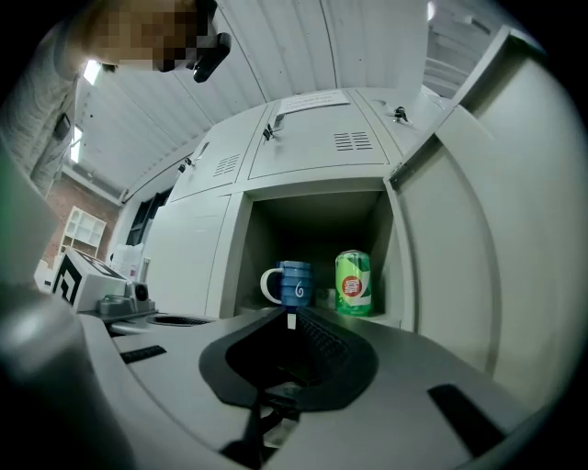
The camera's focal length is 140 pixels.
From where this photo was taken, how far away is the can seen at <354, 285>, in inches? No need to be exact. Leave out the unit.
8
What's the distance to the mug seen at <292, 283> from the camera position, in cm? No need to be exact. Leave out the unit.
23
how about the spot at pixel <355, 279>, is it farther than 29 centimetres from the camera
no
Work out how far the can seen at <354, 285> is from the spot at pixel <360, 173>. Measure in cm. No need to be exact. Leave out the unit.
18
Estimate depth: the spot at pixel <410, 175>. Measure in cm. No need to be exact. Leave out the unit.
14
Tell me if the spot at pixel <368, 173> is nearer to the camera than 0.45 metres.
yes
